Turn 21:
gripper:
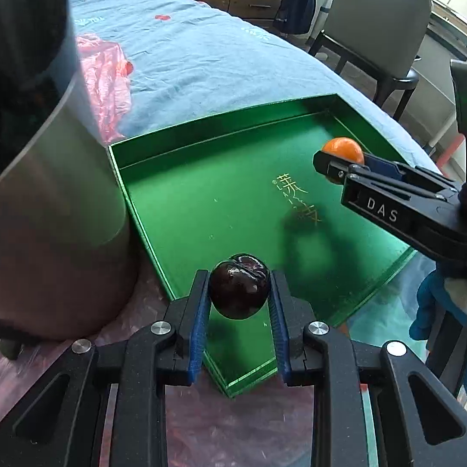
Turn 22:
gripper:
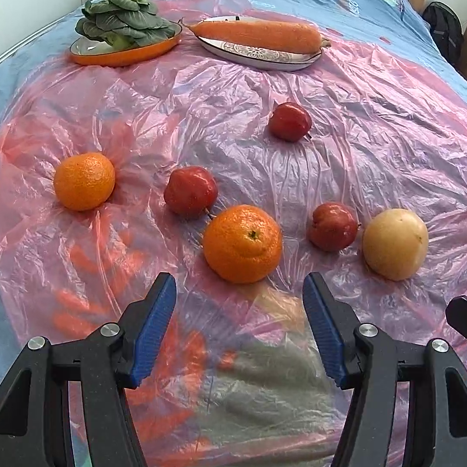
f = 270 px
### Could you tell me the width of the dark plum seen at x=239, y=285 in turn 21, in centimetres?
2.4 centimeters

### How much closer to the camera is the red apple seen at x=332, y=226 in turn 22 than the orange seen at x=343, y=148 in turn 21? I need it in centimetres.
4.3 centimeters

